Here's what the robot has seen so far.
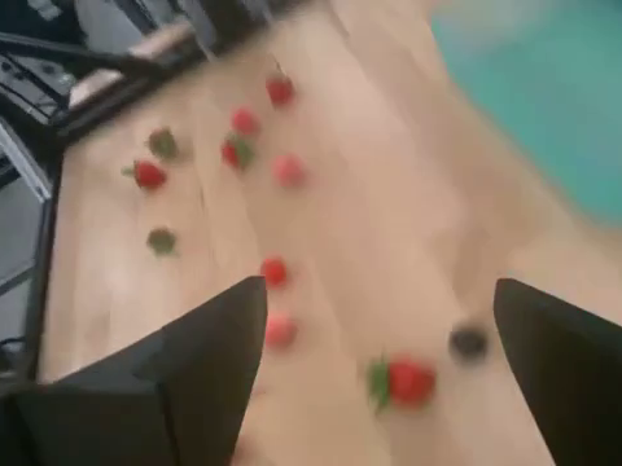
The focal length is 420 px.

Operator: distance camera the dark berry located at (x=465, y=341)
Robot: 11.1 in
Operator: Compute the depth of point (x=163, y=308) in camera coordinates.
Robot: 17.4 in
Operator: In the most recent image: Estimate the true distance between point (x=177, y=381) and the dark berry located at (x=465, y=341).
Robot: 10.2 in
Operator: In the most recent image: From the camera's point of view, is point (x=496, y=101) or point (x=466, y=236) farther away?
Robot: point (x=496, y=101)
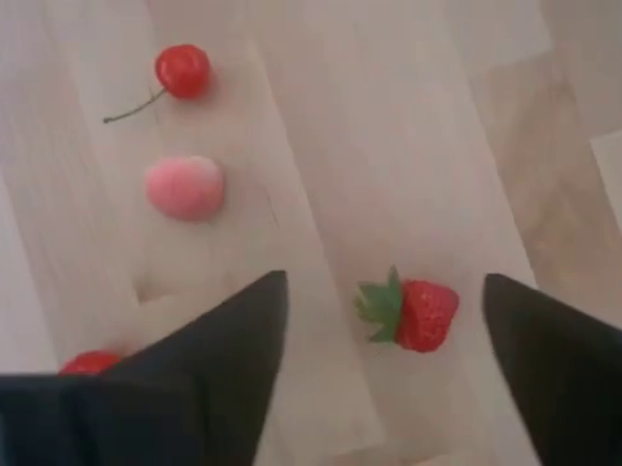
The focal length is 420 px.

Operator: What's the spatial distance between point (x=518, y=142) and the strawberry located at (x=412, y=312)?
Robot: 4.0 in
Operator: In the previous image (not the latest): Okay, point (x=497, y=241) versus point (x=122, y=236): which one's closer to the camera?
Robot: point (x=497, y=241)
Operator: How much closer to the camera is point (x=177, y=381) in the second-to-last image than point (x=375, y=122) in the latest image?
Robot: 5.7 in
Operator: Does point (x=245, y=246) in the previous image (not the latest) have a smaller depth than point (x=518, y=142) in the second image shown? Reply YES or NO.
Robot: NO
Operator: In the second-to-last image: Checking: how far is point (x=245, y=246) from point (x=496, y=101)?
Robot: 11.2 in
